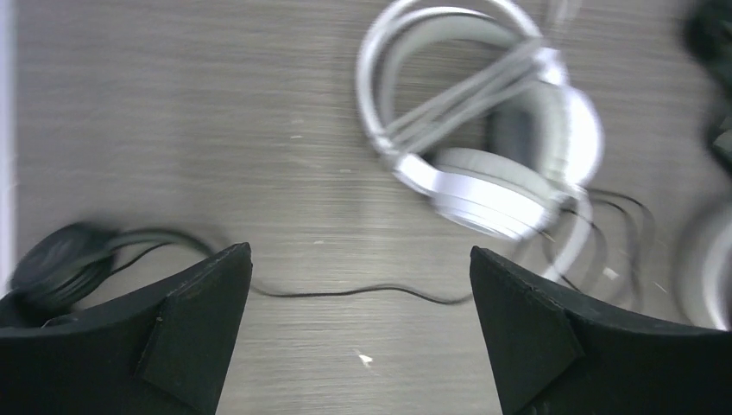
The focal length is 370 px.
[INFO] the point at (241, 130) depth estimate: 0.346m
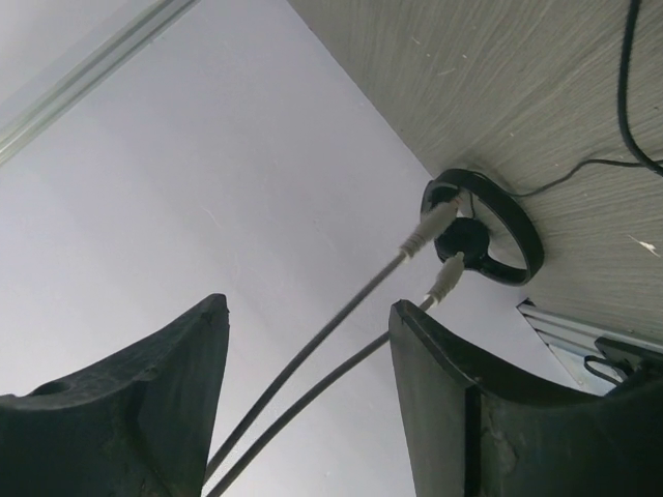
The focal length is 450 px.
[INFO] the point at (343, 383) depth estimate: 0.719m
